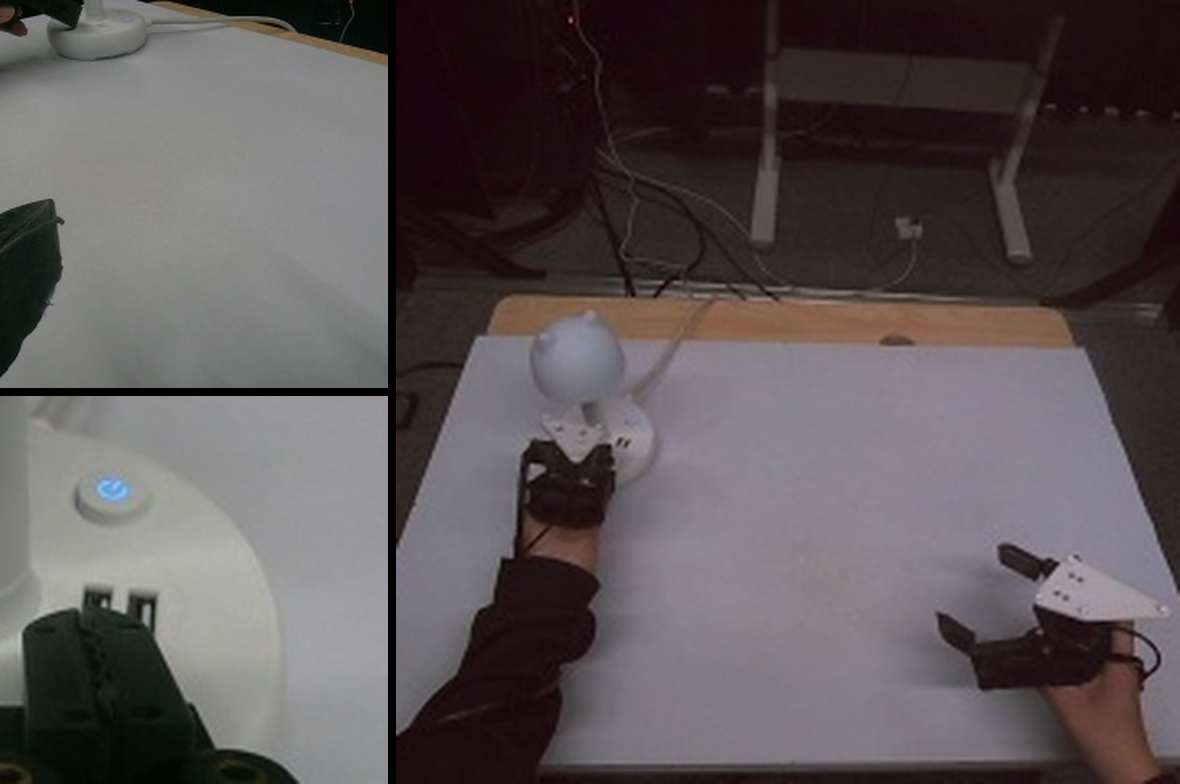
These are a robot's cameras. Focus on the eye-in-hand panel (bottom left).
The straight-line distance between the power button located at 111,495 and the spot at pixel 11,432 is 2 in.
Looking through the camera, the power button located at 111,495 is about 6 in away.
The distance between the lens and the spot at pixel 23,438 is 4 in.
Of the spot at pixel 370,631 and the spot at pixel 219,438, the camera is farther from the spot at pixel 219,438.
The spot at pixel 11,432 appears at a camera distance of 4 in.
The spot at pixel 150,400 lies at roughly 9 in from the camera.
